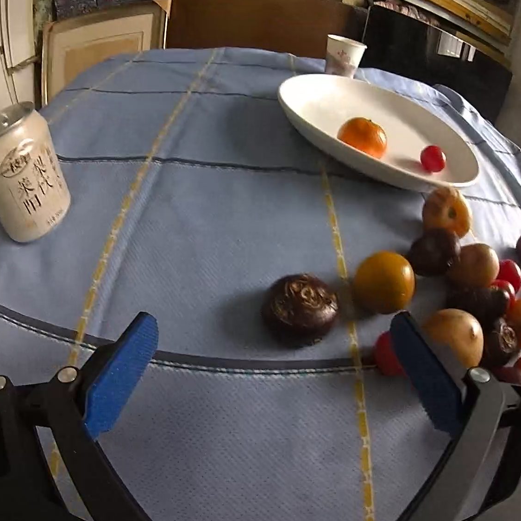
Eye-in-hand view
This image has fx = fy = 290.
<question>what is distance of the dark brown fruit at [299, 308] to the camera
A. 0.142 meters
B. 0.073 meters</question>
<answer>A</answer>
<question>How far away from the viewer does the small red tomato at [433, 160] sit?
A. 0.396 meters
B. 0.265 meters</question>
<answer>B</answer>
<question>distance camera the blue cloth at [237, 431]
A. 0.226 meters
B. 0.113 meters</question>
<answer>B</answer>
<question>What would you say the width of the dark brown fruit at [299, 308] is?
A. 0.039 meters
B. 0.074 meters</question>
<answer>A</answer>
